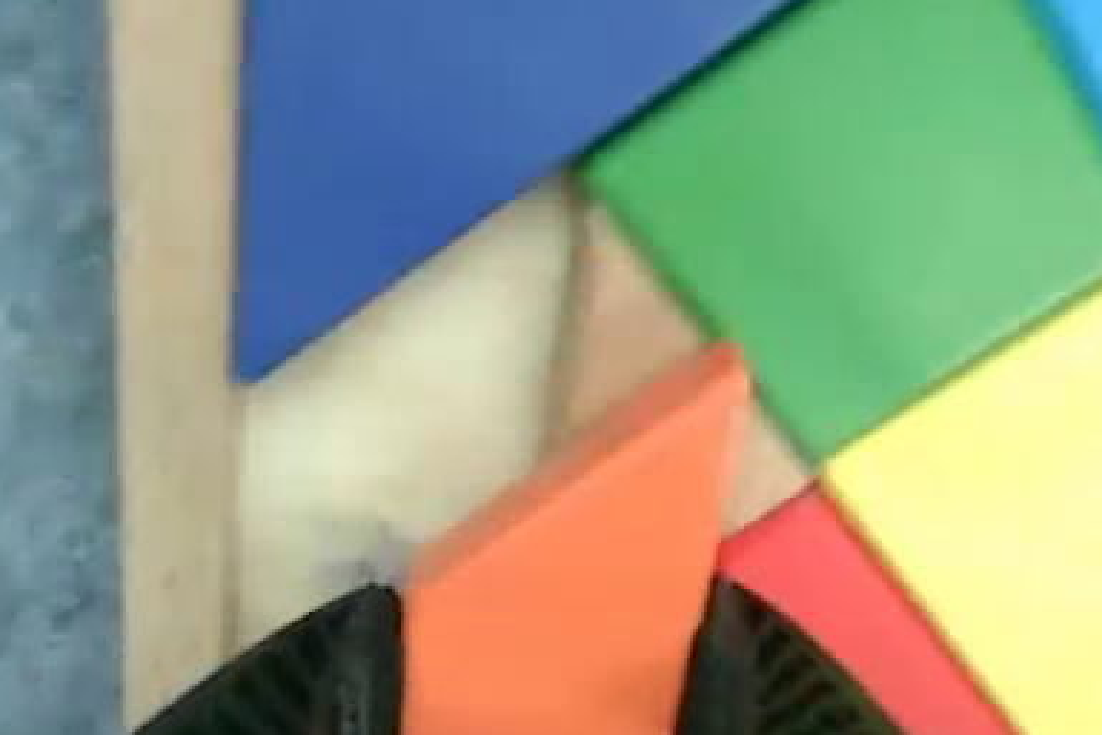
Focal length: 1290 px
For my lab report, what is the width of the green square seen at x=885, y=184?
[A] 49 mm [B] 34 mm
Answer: [B]
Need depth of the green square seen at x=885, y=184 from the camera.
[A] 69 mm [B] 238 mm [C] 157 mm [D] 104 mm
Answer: [D]
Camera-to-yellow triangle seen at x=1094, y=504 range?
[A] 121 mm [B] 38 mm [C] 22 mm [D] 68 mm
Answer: [A]
